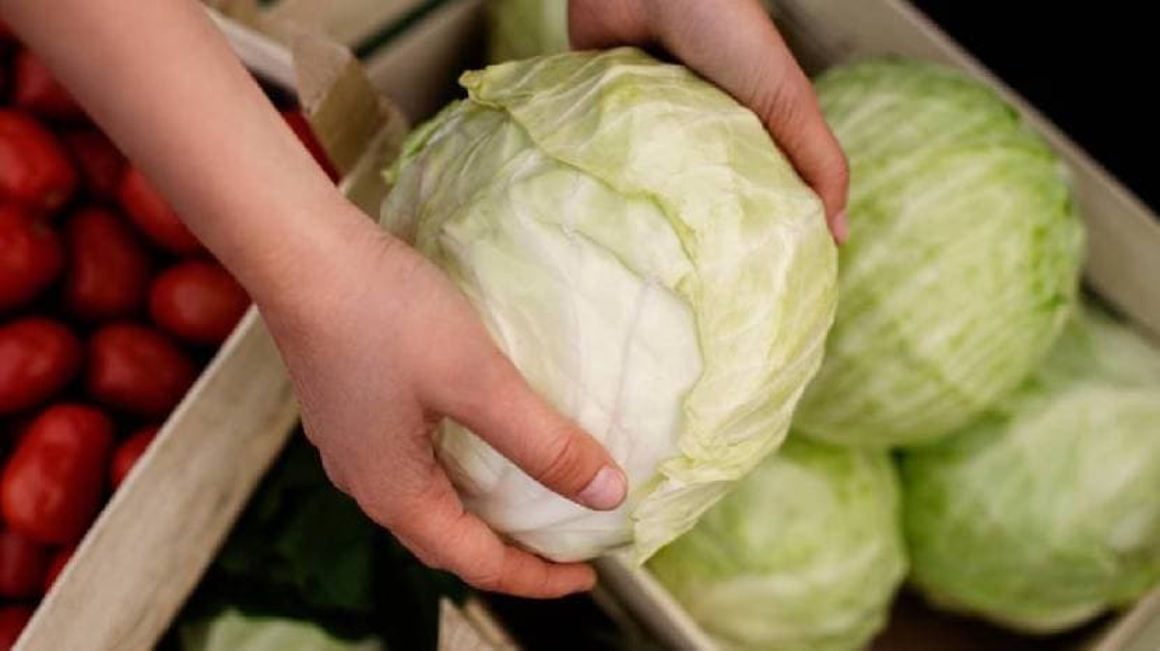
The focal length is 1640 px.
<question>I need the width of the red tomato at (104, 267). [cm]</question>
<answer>4.0</answer>
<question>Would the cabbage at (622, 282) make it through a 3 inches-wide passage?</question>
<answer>No</answer>
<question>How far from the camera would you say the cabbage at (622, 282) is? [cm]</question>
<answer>55.3</answer>
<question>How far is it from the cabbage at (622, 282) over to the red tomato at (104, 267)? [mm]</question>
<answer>324</answer>
